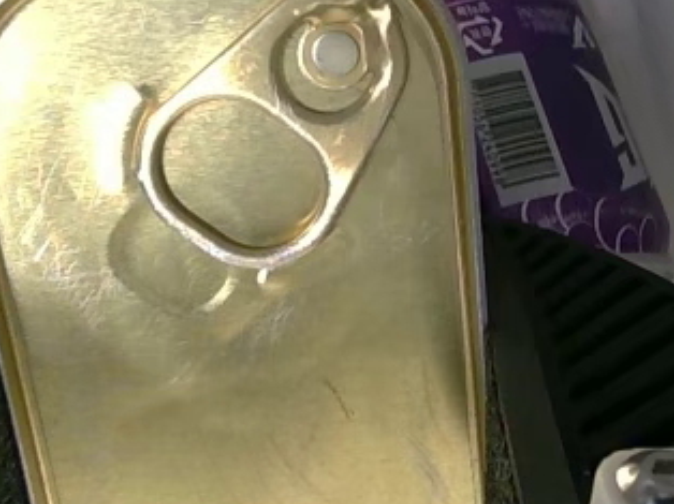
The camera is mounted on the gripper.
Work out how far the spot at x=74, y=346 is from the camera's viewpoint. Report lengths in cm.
about 9.2 centimeters
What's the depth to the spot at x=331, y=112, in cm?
about 8.9 centimeters
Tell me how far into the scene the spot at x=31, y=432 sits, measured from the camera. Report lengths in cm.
about 9.3 centimeters
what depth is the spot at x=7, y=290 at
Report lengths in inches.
about 3.5 inches
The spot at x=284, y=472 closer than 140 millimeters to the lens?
yes
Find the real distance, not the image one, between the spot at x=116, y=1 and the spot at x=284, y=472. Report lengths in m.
about 0.055 meters
